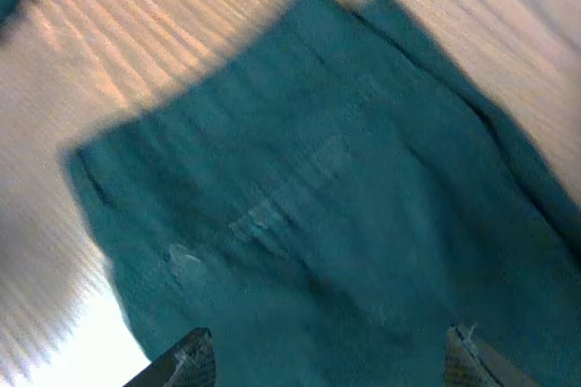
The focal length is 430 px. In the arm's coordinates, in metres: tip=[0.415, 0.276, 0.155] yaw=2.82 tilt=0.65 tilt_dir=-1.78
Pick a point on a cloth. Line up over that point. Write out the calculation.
Cloth: at (332, 211)
Spot straight below the gripper: (348, 321)
Gap right in the picture ≈ -0.010 m
Gap up in the picture ≈ 0.064 m
Picture right, in the arm's axes = (cos(yaw), sin(yaw)) = (cos(2.82), sin(2.82)) = (-0.949, 0.316)
Picture up, in the arm's axes = (-sin(yaw), cos(yaw)) = (-0.316, -0.949)
Move = gap right × picture right + gap up × picture up = -0.010 × (-0.949, 0.316) + 0.064 × (-0.316, -0.949) = (-0.011, -0.064) m
Target = tip + move = (0.415, 0.276) + (-0.011, -0.064) = (0.404, 0.212) m
Length of the move = √((-0.011)² + (-0.064)²) = 0.065 m
Lined up to begin with (within 0.02 m)? 0.065 ≥ 0.02, so no
